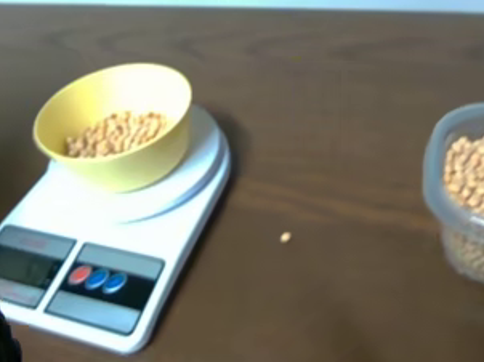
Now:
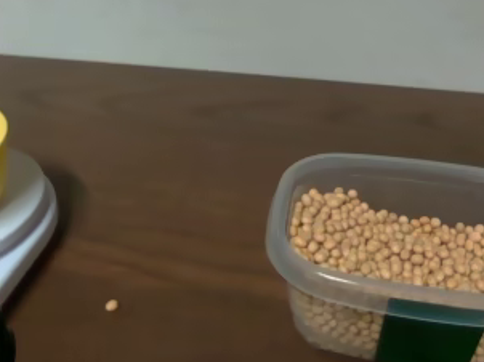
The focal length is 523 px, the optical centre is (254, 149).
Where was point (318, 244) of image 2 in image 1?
[470, 190]
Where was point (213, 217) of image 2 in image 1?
[364, 158]
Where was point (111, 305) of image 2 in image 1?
[285, 236]
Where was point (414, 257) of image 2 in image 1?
out of view
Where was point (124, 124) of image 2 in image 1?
[272, 69]
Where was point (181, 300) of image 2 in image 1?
[343, 233]
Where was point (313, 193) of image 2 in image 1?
[463, 140]
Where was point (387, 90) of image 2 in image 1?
out of view
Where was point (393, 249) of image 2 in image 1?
out of view
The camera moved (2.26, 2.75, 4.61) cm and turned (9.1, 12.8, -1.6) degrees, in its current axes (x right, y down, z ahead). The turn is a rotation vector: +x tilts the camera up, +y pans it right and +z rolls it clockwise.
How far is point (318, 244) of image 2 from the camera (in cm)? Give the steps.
Same point in image 1: (470, 190)
Lens distortion: small
With the camera's turn undone = (470, 190) rotated by (-9.1, -12.8, 1.6) degrees = (344, 275)
Shift in y = 275 − 244 = 31 px
Pixels from centre = 275 − 149 = 126 px
Depth = (focal length × move down − pixels from centre × move ahead) ÷ shift = (523 × 2.75 − 126 × 4.61) ÷ 31 = (1438.25 − 580.86) ÷ 31 = 857.39 ÷ 31 = 27.7 cm
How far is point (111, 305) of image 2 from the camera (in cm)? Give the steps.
Same point in image 1: (285, 236)
Lens distortion: small
With the camera's turn undone = (285, 236) rotated by (-9.1, -12.8, 1.6) degrees = (162, 326)
Shift in x = 162 − 111 = 51 px
Pixels from centre = 162 − 254 = -92 px
Depth = (focal length × move right − pixels from centre × move ahead) ÷ shift = (523 × 2.26 − (-92) × 4.61) ÷ 51 = (1181.98 − (-424.12)) ÷ 51 = 1606.1 ÷ 51 = 31.5 cm
